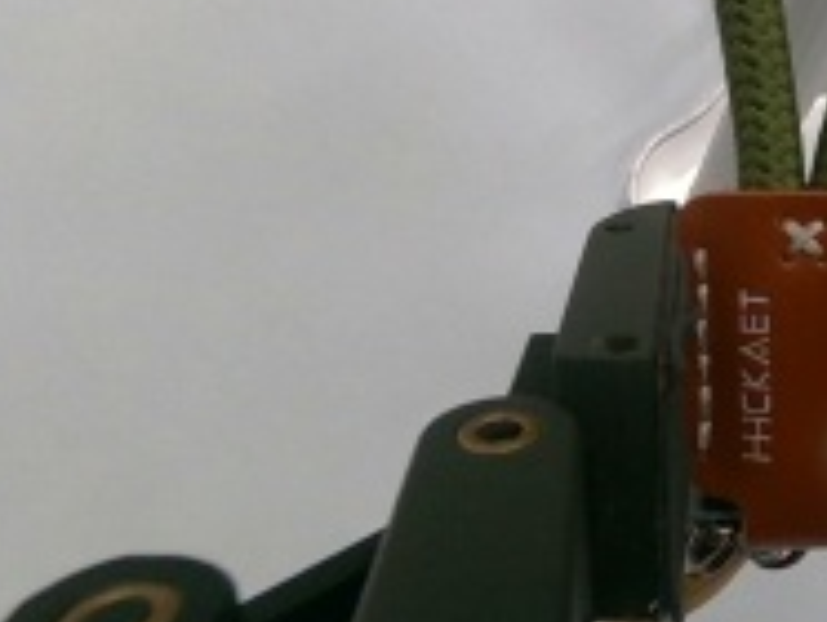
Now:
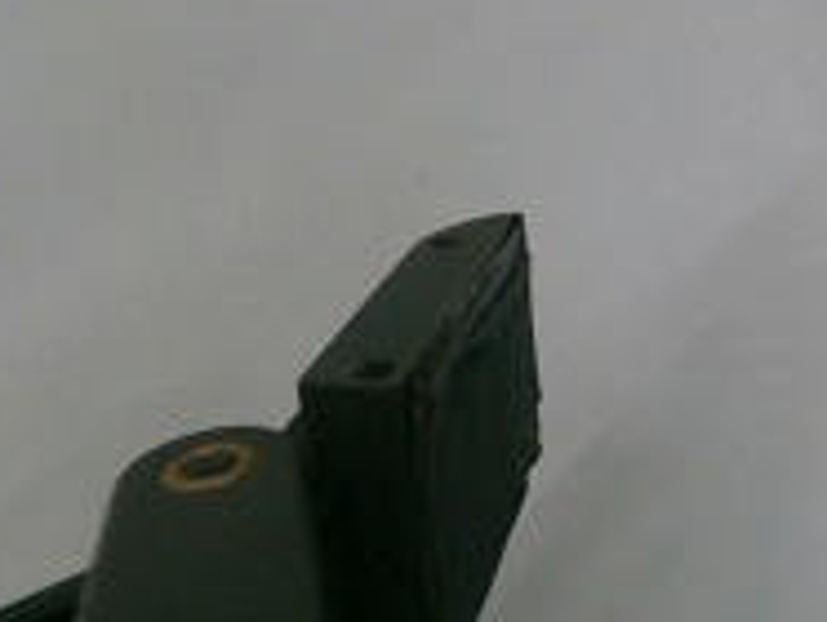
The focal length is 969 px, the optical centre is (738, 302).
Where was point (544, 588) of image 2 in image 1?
out of view
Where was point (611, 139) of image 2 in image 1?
out of view
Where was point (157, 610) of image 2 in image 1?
on the gripper
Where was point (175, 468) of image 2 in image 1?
on the gripper
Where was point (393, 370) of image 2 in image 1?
on the gripper
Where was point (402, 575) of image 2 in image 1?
on the gripper
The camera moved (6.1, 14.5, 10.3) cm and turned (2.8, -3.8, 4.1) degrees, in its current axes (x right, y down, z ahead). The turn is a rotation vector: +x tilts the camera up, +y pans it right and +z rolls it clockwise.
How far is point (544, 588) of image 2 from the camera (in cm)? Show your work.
Same point in image 1: out of view, so can't triangulate
Depth ~ 13.9 cm
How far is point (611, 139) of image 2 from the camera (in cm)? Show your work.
Same point in image 1: out of view, so can't triangulate
Depth ~ 16.7 cm
